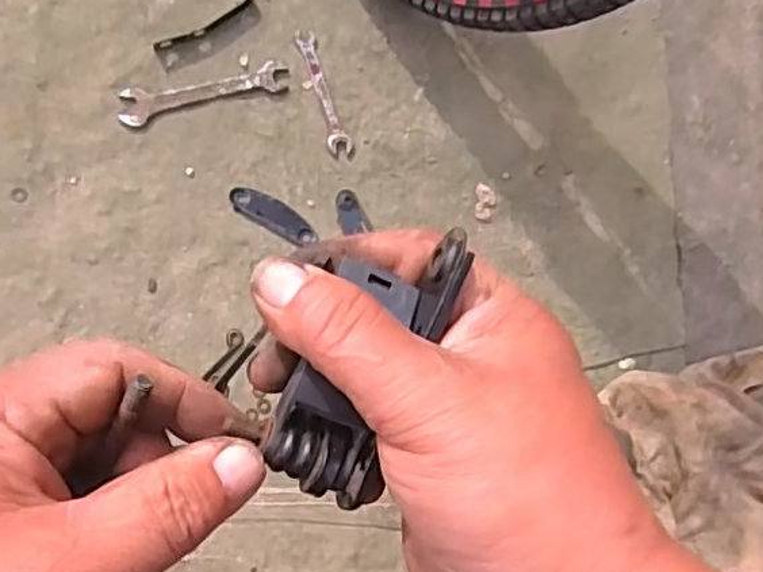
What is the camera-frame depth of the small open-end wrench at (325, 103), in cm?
69.3
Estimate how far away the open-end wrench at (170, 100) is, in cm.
67.7
